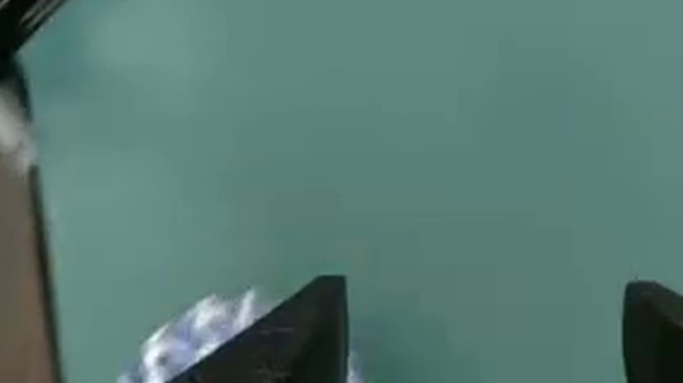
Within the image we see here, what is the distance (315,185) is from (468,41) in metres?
0.118

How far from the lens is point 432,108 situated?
1.335ft

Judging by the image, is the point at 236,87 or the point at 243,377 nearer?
the point at 243,377

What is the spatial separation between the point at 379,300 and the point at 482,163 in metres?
0.085

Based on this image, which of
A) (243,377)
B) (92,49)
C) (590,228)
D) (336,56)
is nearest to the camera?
(243,377)

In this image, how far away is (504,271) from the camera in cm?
34.8

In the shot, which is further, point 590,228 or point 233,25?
point 233,25

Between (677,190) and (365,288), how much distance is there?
161 mm

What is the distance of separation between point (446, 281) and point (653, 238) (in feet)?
0.325

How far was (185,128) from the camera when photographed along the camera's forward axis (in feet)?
1.753

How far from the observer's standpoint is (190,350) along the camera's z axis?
36.4 cm

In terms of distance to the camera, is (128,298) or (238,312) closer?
(238,312)

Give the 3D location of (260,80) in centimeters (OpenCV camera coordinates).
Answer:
(-5.1, -7.2, 50.3)

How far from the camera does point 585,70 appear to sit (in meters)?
0.357

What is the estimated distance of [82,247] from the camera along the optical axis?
56.4cm

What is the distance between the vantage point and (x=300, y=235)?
1.430 feet

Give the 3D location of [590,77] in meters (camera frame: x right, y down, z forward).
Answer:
(0.118, -0.054, 0.354)

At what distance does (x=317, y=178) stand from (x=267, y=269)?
2.33 inches

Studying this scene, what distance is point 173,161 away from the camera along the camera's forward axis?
1.738ft

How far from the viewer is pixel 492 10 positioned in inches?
15.90

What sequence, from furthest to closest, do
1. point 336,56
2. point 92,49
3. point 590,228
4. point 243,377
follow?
point 92,49 > point 336,56 > point 590,228 > point 243,377

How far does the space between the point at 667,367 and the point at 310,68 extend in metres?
0.405

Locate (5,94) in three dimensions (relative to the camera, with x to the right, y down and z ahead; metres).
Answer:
(-0.296, -0.087, 0.709)
